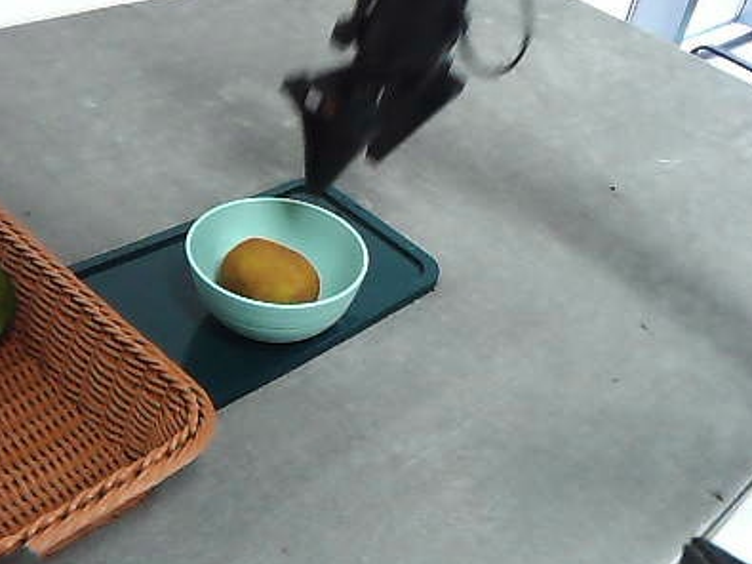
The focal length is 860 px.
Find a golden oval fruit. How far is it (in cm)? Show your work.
Position in the image: (269, 269)
Opposite edges: (223, 262), (318, 281)
Apparent size = sqrt((318 - 223)^2 + (281 - 262)^2) = 97 px
True size: about 6.5 cm
Distance from the camera = focal length * true size / apparent size = 860 * 6.5 / 97 = 57.6 cm
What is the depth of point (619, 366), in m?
0.63
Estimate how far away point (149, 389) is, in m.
0.47
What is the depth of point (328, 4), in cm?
101.6
